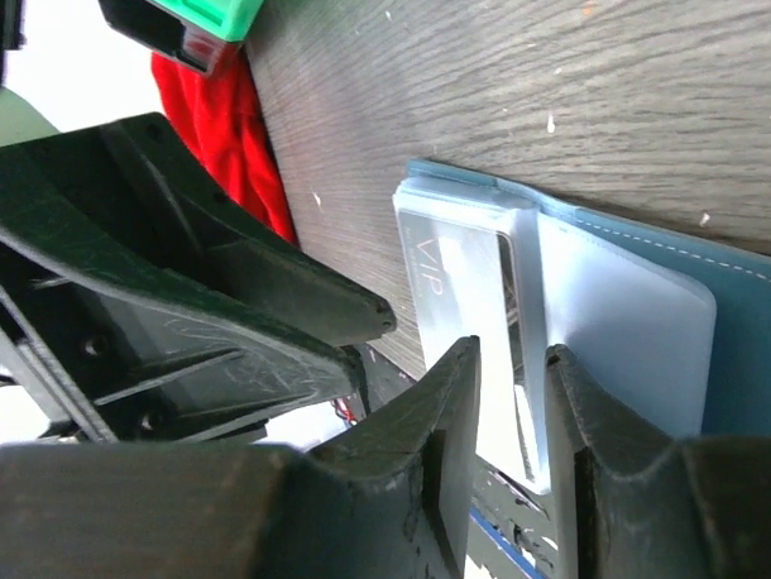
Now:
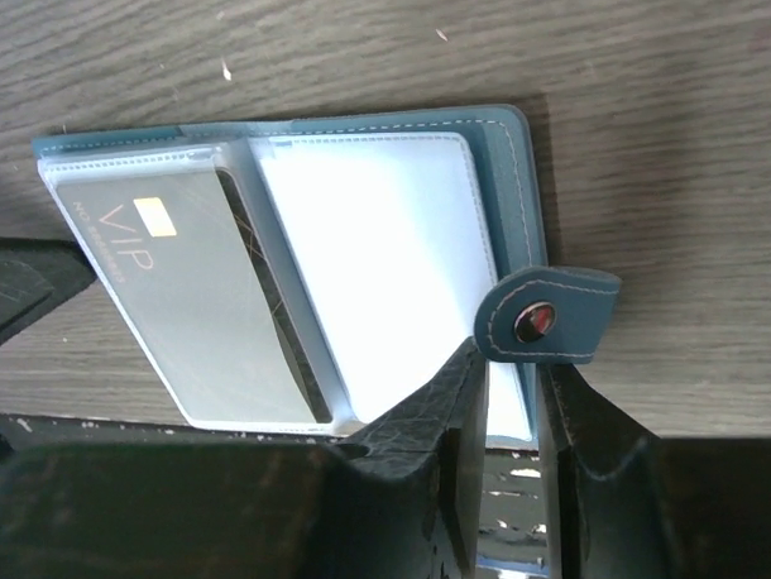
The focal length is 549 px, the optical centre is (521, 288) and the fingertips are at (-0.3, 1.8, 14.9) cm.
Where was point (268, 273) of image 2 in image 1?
[518, 336]
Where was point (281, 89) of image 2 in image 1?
[592, 150]
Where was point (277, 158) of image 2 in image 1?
[553, 239]
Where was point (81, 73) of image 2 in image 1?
[453, 107]
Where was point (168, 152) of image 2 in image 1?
[473, 205]
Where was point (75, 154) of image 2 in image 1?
[425, 182]
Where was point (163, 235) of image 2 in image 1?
[451, 273]
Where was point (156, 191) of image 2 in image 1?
[455, 236]
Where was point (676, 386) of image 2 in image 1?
out of view
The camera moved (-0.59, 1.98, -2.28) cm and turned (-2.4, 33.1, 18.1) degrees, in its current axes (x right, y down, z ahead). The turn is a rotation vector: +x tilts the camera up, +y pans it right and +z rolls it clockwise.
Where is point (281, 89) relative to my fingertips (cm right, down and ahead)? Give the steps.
In image 1: (592, 150)
Lens distortion: small
Corrected for the turn = (592, 150) rotated by (2.4, -33.1, -18.1) degrees = (200, 144)
Shift in x = 200 - 281 = -81 px
Pixels from centre = 200 - 521 = -321 px
Depth = (focal length * move right - pixels from centre * move ahead) / shift = (549 * (-0.59) - (-321) * (-2.28)) / (-81) = (-323.91 - 731.88) / (-81) = -1055.79 / (-81) = 13.0 cm
Right of the camera = (x - centre x) * depth / focal length = (281 - 521) * 13.0 / 549 = -5.7 cm
Down from the camera = (y - centre y) * depth / focal length = (89 - 288) * 13.0 / 549 = -4.7 cm
From the fingertips = (right, down, depth) - fingertips = (-5.7, -4.7, 13.0) - (-0.3, 1.8, 14.9) = (-5.4, -6.5, -1.9) cm
Is that point where the fingertips would close? no
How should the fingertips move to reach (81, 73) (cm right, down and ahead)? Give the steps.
In image 1: (453, 107)
Lens distortion: small
Corrected for the turn = (453, 107) rotated by (2.4, -33.1, -18.1) degrees = (-30, 118)
Shift in x = -30 - 81 = -111 px
Pixels from centre = -30 - 521 = -551 px
Depth = (focal length * move right - pixels from centre * move ahead) / shift = (549 * (-0.59) - (-551) * (-2.28)) / (-111) = (-323.91 - 1256.28) / (-111) = -1580.19 / (-111) = 14.2 cm
Right of the camera: about -11.6 cm
Down from the camera: about -5.6 cm
From the fingertips = (right, down, depth) - fingertips = (-11.6, -5.6, 14.2) - (-0.3, 1.8, 14.9) = (-11.3, -7.4, -0.7) cm
Is that point where the fingertips would close? no
